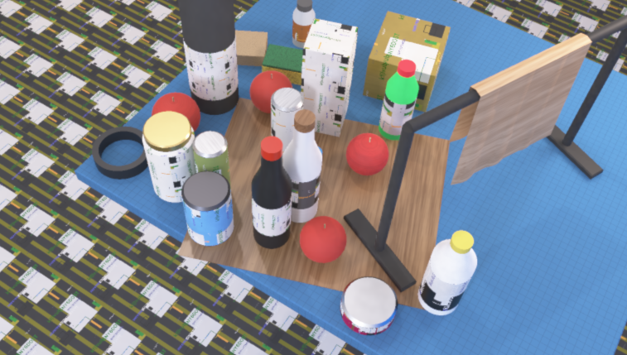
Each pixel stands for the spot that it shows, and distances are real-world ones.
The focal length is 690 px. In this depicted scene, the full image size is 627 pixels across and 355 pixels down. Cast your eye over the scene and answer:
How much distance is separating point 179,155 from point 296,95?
21.7 cm

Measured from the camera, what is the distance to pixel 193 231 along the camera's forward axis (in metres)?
1.088

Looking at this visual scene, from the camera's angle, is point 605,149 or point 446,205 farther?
point 605,149

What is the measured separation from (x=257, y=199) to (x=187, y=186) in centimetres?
11.3

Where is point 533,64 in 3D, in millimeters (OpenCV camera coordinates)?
(299, -154, 938)

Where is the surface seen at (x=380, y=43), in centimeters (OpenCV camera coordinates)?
(12.3, -24.6, 127.1)

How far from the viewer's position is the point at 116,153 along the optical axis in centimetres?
121.7

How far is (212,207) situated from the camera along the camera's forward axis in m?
1.029

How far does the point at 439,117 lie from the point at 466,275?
9.31 inches

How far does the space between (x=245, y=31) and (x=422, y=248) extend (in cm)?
56.7

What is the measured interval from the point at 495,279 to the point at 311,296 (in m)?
0.298

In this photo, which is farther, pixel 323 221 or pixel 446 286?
pixel 323 221

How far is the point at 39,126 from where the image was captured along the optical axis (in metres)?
2.405

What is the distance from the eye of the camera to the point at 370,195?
1.188 meters

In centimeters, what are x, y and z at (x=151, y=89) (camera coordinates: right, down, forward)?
(-58.6, -31.9, 253.0)

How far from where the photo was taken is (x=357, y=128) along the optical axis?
127.5 centimetres

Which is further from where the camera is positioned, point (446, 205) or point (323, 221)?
point (446, 205)

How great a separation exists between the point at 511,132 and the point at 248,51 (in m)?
0.550

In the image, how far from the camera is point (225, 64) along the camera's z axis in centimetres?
118.8

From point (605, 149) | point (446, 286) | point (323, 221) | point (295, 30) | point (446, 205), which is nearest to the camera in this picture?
point (446, 286)

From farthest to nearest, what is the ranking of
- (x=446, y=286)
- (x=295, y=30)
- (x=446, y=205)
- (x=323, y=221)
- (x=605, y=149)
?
(x=295, y=30) > (x=605, y=149) > (x=446, y=205) > (x=323, y=221) > (x=446, y=286)

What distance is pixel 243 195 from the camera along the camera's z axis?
46.29 inches

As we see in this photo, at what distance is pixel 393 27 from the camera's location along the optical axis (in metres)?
1.298
